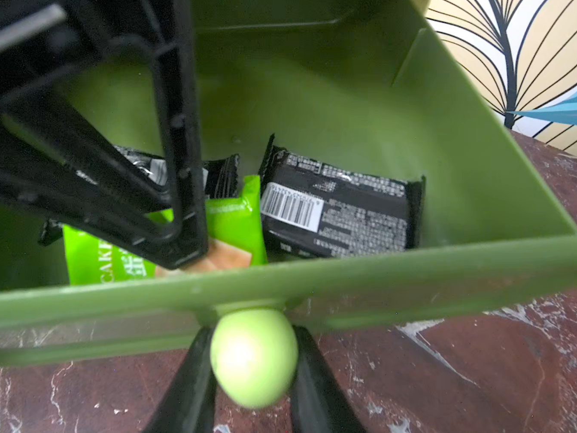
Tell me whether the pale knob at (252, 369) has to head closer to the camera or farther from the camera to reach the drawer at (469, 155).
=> farther
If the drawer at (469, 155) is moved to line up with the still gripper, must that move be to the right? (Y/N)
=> N
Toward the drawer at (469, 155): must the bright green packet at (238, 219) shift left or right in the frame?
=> right
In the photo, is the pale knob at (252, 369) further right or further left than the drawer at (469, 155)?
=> left
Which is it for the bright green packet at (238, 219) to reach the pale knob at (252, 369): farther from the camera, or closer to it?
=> closer
